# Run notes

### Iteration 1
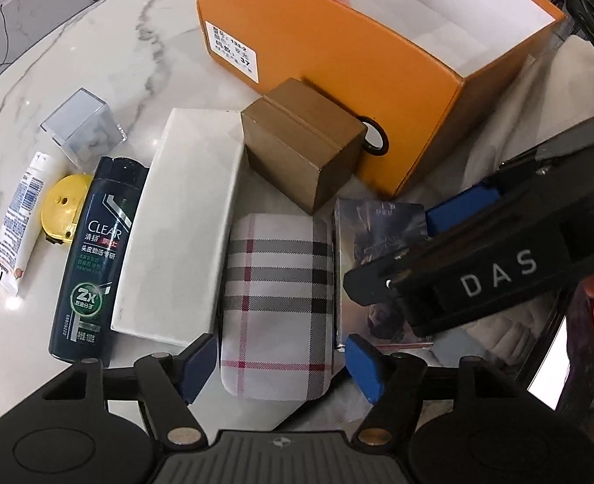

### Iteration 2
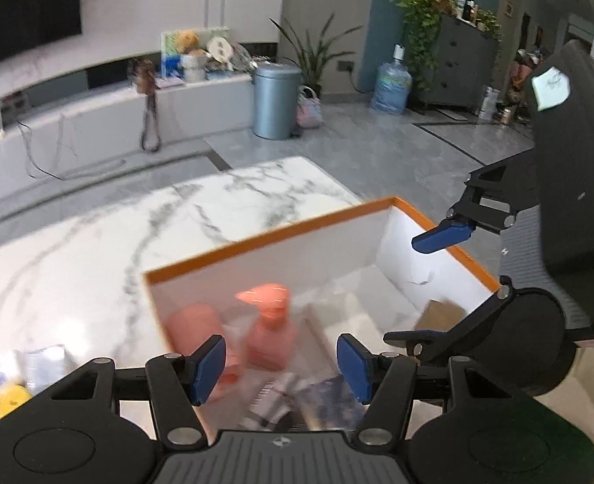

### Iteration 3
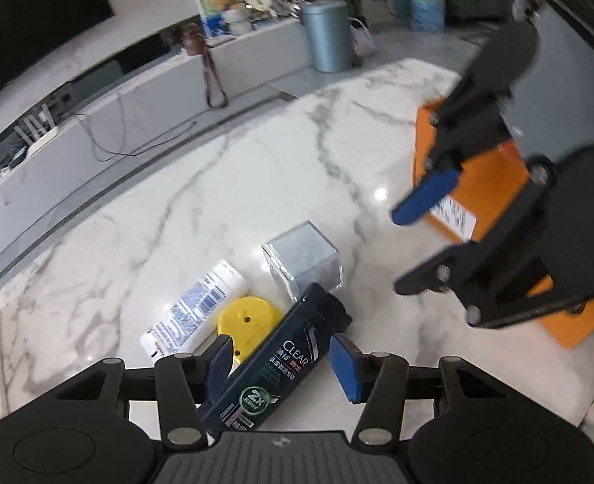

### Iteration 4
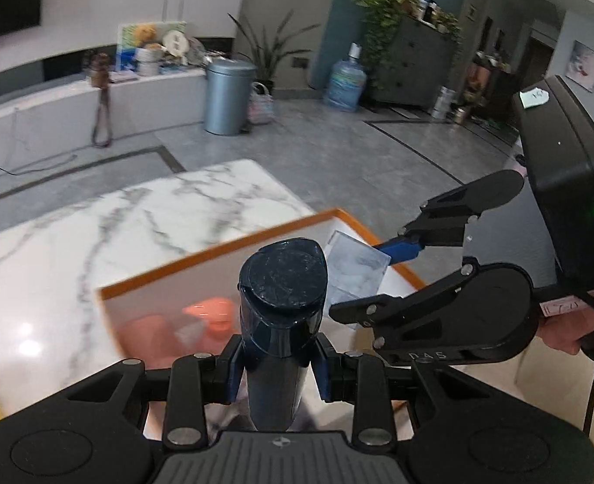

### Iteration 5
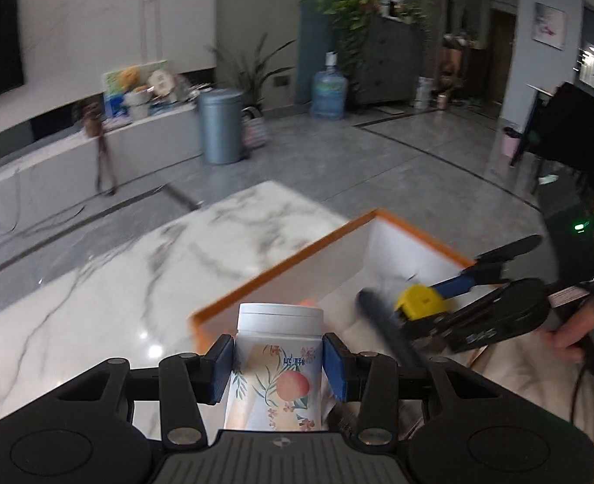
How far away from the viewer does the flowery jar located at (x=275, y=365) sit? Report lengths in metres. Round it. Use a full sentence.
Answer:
The z-distance from the camera to the flowery jar located at (x=275, y=365) is 0.13 meters.
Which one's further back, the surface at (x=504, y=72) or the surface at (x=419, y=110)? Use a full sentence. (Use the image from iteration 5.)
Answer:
Out of the surface at (x=504, y=72) and the surface at (x=419, y=110), the one further from the camera is the surface at (x=504, y=72).
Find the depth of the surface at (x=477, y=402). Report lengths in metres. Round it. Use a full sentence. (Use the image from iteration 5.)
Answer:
The surface at (x=477, y=402) appears at a camera distance of 0.06 meters.
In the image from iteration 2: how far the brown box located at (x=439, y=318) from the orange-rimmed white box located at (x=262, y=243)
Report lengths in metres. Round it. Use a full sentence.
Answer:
The brown box located at (x=439, y=318) and the orange-rimmed white box located at (x=262, y=243) sit about 0.20 meters from each other.
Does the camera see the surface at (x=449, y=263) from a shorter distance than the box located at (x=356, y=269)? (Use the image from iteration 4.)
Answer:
no
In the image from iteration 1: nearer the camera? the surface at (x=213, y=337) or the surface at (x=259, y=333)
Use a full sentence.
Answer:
The nearer to the camera, of the surface at (x=213, y=337) and the surface at (x=259, y=333), is the surface at (x=213, y=337).
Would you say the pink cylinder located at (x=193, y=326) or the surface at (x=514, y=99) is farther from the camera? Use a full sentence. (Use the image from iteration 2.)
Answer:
Given the pink cylinder located at (x=193, y=326) and the surface at (x=514, y=99), the farther one from the lens is the surface at (x=514, y=99).
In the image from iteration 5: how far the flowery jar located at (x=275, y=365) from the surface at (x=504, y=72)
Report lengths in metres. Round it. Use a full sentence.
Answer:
Taking depth into account, the flowery jar located at (x=275, y=365) and the surface at (x=504, y=72) are 5.67 meters apart.
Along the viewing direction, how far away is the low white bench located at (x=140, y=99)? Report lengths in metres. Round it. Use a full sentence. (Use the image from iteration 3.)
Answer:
The depth of the low white bench located at (x=140, y=99) is 1.31 meters.
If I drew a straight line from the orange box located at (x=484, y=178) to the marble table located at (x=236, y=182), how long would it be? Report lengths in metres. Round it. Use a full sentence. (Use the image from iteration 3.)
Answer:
A straight line from the orange box located at (x=484, y=178) to the marble table located at (x=236, y=182) would be 0.29 meters long.
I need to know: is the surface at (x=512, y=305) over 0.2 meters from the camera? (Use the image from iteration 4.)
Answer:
no
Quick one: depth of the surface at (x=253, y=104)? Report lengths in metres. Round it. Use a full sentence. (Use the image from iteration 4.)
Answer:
In camera coordinates, the surface at (x=253, y=104) has a depth of 1.77 meters.
